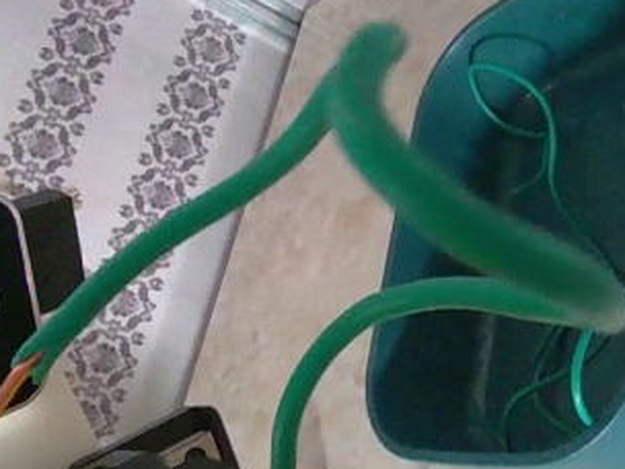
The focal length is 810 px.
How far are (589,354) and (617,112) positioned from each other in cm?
12.7

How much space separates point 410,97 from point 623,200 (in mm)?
249

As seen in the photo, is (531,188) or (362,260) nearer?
(531,188)

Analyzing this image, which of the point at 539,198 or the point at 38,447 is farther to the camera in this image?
the point at 539,198

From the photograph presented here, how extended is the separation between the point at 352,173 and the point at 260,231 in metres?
0.145

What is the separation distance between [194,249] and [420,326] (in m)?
0.472

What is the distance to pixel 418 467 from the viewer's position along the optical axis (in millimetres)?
455

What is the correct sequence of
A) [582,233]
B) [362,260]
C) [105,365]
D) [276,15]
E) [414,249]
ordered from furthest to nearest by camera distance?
[276,15], [105,365], [362,260], [414,249], [582,233]

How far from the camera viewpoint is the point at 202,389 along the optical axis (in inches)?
29.27

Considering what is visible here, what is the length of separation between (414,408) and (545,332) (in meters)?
0.075

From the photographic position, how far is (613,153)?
41.2 centimetres

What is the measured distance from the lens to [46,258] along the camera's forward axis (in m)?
0.151

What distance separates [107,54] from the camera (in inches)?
32.87

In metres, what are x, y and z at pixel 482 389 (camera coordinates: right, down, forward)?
(0.088, 0.081, 0.426)

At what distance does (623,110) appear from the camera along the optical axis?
417 millimetres

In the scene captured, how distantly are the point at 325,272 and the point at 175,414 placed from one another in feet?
1.481

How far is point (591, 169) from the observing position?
1.384ft

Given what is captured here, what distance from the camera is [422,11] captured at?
0.652 meters

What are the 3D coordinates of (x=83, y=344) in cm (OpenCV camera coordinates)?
(-22.8, 10.9, 79.3)

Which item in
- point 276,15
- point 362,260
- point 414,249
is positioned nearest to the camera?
point 414,249

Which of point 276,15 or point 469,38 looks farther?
point 276,15

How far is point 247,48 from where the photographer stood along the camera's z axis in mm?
921

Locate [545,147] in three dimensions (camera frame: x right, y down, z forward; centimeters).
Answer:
(12.9, -4.9, 45.6)
